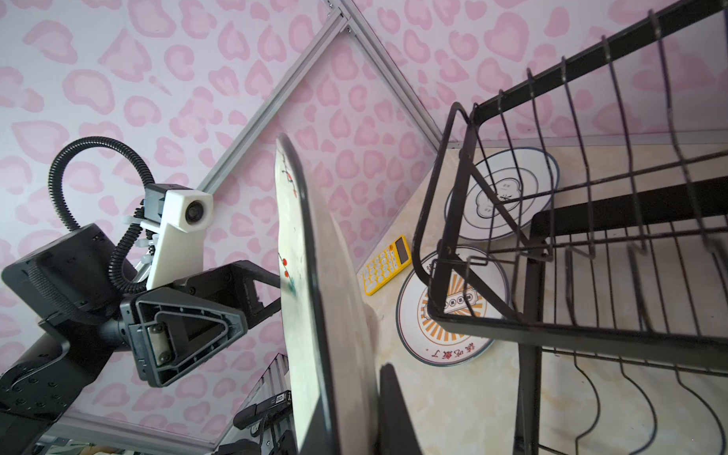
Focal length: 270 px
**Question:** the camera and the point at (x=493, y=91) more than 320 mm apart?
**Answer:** yep

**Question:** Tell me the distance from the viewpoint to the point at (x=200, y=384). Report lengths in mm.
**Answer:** 659 mm

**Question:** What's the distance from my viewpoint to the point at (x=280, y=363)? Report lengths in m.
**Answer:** 0.705 m

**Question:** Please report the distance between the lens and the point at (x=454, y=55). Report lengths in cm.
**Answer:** 53.0 cm

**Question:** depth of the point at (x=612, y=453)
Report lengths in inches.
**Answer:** 9.2 in

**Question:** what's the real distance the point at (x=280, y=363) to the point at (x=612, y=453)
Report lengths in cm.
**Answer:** 66.6 cm

